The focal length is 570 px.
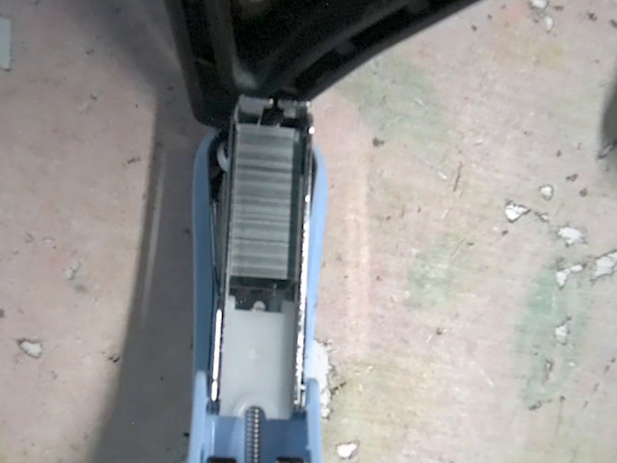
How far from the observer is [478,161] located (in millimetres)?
148

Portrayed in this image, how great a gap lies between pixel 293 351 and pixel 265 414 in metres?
0.01

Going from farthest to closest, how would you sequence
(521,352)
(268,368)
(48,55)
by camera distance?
(521,352) → (48,55) → (268,368)

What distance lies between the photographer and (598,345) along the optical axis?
0.493ft

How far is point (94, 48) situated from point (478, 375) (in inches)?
4.40

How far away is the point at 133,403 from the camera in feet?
0.39

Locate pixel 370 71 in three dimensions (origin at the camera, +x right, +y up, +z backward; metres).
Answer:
(0.013, 0.032, -0.143)

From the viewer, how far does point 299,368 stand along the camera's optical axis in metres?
0.10

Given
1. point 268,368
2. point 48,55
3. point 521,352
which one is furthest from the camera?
point 521,352

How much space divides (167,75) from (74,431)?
75 mm

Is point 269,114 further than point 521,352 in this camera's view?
No

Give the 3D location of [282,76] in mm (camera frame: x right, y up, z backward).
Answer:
(-5, 24, -108)

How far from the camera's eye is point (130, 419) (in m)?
0.12

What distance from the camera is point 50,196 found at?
120 mm

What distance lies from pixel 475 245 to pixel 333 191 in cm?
3.7

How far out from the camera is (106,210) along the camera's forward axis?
0.401 ft

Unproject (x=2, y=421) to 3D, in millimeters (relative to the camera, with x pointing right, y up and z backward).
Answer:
(-64, -37, -110)

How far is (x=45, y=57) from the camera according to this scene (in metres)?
0.12

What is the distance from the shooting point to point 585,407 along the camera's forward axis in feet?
0.48

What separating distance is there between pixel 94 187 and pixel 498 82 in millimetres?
98

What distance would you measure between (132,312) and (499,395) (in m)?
0.09

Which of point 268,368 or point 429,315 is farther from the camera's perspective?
point 429,315

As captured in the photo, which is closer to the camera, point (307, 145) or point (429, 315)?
point (307, 145)
